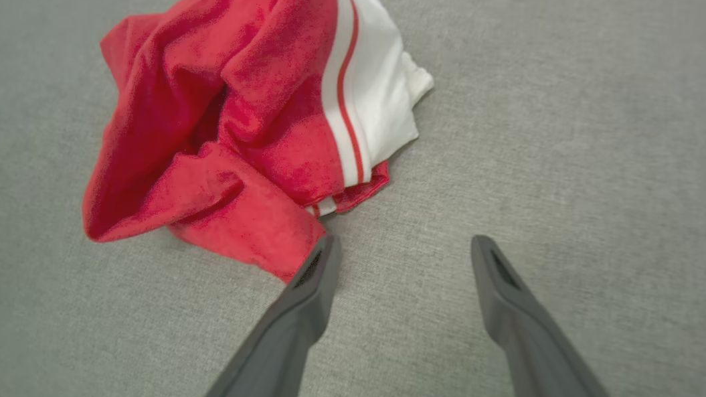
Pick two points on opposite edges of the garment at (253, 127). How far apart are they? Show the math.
Real span ≈ 13.9 cm
Edge pixels: (114, 112), (403, 144)
Span in the image = √((403 - 114)² + (144 - 112)²) = 291 px
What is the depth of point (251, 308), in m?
0.182
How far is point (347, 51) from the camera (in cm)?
15.7
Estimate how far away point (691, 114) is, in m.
0.193
